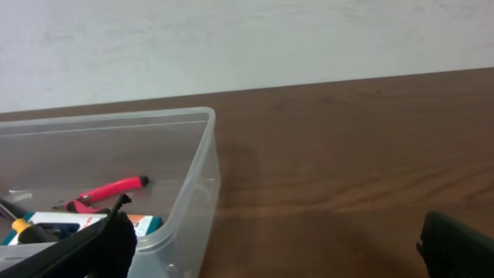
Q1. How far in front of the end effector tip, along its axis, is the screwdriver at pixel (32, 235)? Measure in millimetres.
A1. about 122 mm

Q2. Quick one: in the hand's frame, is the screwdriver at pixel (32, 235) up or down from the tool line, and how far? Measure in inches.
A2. down by 4.8 in

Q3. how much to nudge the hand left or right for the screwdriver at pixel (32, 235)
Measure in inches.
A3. left by 8.3 in

